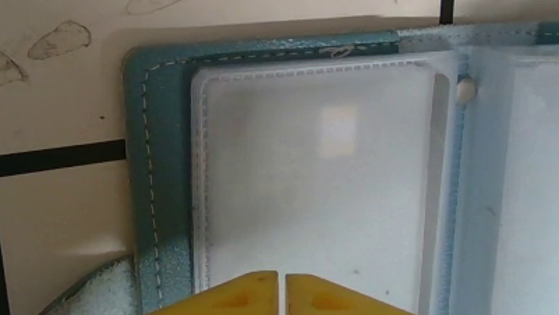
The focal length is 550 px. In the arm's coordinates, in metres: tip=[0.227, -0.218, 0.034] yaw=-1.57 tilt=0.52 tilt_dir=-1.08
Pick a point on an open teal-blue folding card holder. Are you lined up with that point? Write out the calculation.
Open teal-blue folding card holder: at (155, 179)
Spot straight below the gripper: (238, 248)
Error right in the image ≈ -0.015 m
Error up in the image ≈ 0.016 m
Image right, in the arm's axes = (cos(yaw), sin(yaw)) = (cos(-1.57), sin(-1.57)) = (0.001, -1.000)
Image up, in the arm's axes = (-sin(yaw), cos(yaw)) = (1.000, 0.001)
Move = error right × image right + error up × image up = -0.015 × (0.001, -1.000) + 0.016 × (1.000, 0.001) = (0.016, 0.015) m
Goal = tip + move = (0.227, -0.218) + (0.016, 0.015) = (0.243, -0.203) m
Distance to move = √(0.016² + 0.015²) = 0.022 m
Lined up (within 0.02 m)? 0.022 ≥ 0.02, so no
